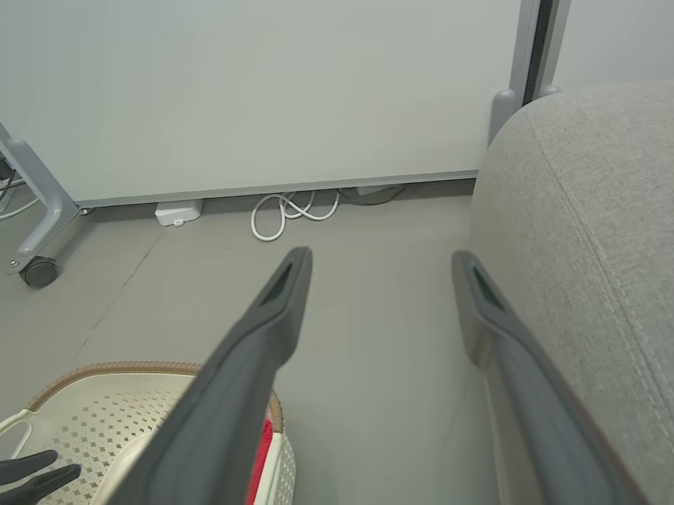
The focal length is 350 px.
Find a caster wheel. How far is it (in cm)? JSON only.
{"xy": [40, 271], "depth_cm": 68.2}
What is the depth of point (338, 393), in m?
0.494
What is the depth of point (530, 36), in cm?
55.1
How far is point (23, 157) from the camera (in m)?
0.681
